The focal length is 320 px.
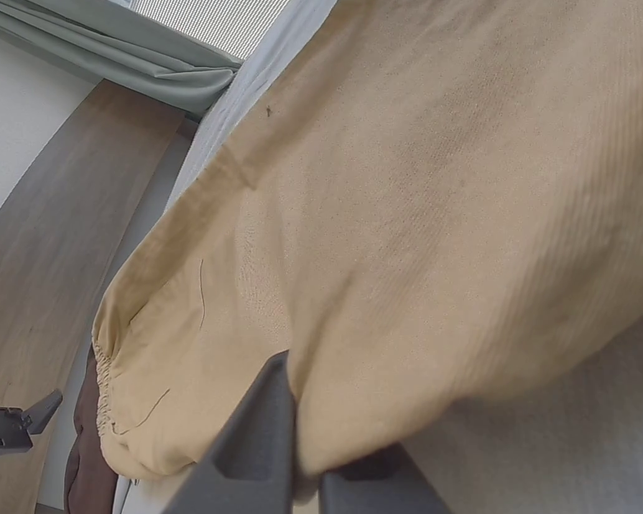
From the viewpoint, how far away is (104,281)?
0.839m

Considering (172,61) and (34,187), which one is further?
(172,61)

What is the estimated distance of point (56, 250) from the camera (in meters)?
0.776

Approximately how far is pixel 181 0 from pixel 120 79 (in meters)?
0.380

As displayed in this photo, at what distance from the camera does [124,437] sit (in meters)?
0.208

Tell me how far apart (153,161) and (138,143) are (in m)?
0.095

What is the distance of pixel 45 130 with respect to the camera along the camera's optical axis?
33.44 inches

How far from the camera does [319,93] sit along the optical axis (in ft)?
0.580

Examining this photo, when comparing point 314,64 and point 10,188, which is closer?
point 314,64

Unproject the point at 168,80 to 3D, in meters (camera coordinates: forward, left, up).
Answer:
(0.990, 0.567, 0.631)

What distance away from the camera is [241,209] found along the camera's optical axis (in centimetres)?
21.4

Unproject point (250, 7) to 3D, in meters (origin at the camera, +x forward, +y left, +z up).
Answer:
(0.906, 0.250, 0.874)

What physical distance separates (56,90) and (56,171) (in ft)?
1.349

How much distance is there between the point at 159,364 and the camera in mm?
217

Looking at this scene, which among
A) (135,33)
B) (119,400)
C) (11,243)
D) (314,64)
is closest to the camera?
(314,64)

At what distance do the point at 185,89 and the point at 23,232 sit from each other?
0.741m

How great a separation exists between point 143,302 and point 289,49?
0.391m

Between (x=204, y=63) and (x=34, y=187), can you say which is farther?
(x=204, y=63)

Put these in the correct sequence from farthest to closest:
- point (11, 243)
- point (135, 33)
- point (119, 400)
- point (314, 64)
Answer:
1. point (135, 33)
2. point (11, 243)
3. point (119, 400)
4. point (314, 64)

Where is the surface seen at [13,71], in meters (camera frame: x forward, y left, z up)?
(0.799, 1.223, 0.664)

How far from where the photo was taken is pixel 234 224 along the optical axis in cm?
21.4

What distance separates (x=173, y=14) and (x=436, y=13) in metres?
1.286

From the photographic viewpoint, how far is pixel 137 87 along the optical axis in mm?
979
